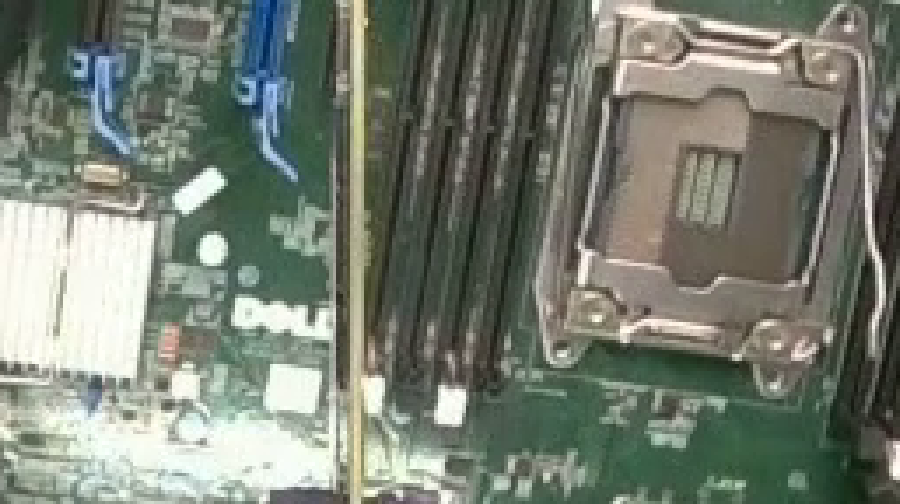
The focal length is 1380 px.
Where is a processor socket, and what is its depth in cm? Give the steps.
Pixel: (702, 236)
Edges: (680, 348), (734, 27)
Span in the image = √((734 - 680)² + (348 - 27)²) = 326 px
True span ≈ 8.2 cm
Depth = focal length × true span / span in the image = 1380 × 8.2 / 326 = 34.7 cm
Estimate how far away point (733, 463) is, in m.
0.358
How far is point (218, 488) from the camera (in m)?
0.359
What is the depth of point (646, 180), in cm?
34.8
